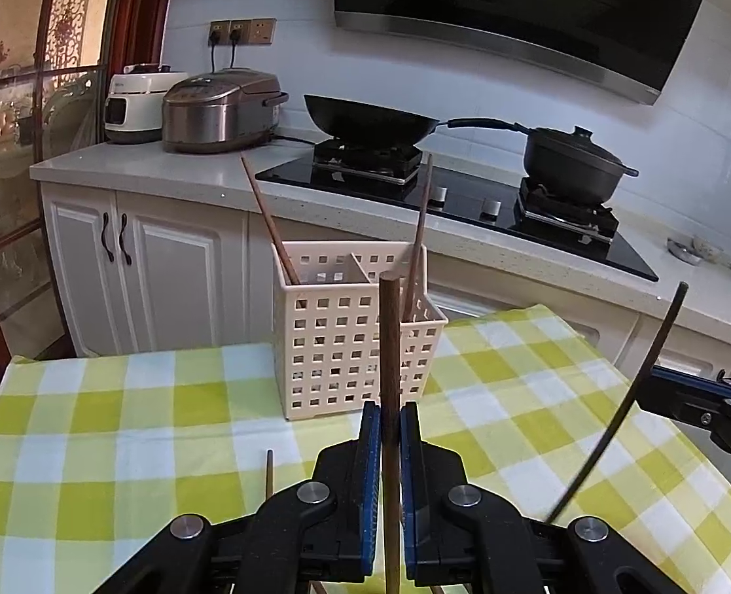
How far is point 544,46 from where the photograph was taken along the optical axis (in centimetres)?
80.7

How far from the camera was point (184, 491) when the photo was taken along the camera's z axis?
27.6 cm

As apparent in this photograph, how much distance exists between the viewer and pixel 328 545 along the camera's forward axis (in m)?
0.07

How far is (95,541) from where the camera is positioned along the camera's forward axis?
21.3 centimetres

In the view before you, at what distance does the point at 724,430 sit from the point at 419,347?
26.9 centimetres

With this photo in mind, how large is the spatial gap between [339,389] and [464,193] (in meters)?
0.61

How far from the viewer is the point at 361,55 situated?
1.04 metres

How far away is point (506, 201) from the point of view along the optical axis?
2.799 feet

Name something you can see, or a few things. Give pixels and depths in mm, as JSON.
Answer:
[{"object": "brown chopstick", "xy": [389, 343], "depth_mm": 113}, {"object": "rice cooker", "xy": [220, 111], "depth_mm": 866}, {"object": "cream perforated utensil basket", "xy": [355, 337], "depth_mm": 333}, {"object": "wok", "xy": [371, 121], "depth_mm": 751}, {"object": "yellow-green checked cloth", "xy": [129, 441], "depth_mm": 305}, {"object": "black pot", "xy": [577, 163], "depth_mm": 689}]

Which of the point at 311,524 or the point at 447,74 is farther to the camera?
the point at 447,74

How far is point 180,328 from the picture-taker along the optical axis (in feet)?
3.01

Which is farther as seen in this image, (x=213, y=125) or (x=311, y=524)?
(x=213, y=125)

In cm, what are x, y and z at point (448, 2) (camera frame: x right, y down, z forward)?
(19.1, -74.2, 79.6)

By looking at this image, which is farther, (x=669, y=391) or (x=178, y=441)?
(x=178, y=441)

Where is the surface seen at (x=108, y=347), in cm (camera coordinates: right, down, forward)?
(-80.4, 14.6, 106.4)

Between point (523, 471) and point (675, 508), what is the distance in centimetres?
19.2

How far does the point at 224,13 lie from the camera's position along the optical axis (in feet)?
3.49

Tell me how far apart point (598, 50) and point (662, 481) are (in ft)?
3.18
